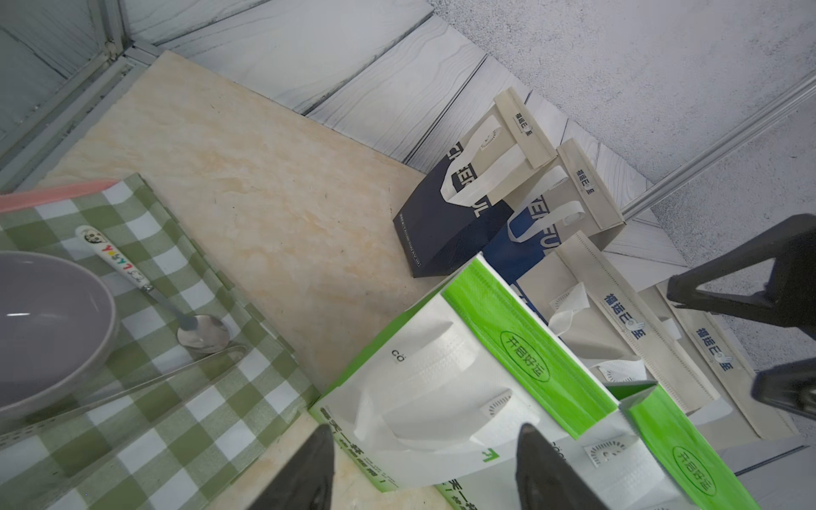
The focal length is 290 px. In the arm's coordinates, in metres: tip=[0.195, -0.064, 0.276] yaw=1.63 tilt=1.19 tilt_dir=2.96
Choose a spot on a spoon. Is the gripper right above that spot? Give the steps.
Spoon: pixel (145, 287)
Spot straight below the gripper: (283, 479)
Gap right in the image ≈ -0.165 m
Gap up in the image ≈ 0.137 m
Image right, in the arm's axes = (cos(yaw), sin(yaw)) = (cos(1.63), sin(1.63)) = (-0.059, 0.998)
Image up, in the arm's axes = (-sin(yaw), cos(yaw)) = (-0.998, -0.059)
Move = gap right × image right + gap up × image up = -0.165 × (-0.059, 0.998) + 0.137 × (-0.998, -0.059) = (-0.127, -0.173) m
Goal = tip + move = (0.195, -0.064) + (-0.127, -0.173) = (0.068, -0.237) m
Length of the move = √((-0.127)² + (-0.173)²) = 0.215 m
Lined up (within 0.02 m)? 0.215 ≥ 0.02, so no
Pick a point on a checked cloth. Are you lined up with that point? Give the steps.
Checked cloth: pixel (185, 411)
Spot straight below the gripper: (283, 479)
Gap right in the image ≈ -0.095 m
Gap up in the image ≈ 0.044 m
Image right, in the arm's axes = (cos(yaw), sin(yaw)) = (cos(1.63), sin(1.63)) = (-0.059, 0.998)
Image up, in the arm's axes = (-sin(yaw), cos(yaw)) = (-0.998, -0.059)
Move = gap right × image right + gap up × image up = -0.095 × (-0.059, 0.998) + 0.044 × (-0.998, -0.059) = (-0.038, -0.097) m
Goal = tip + move = (0.195, -0.064) + (-0.038, -0.097) = (0.157, -0.161) m
Length of the move = √((-0.038)² + (-0.097)²) = 0.104 m
Lined up (within 0.02 m)? 0.104 ≥ 0.02, so no
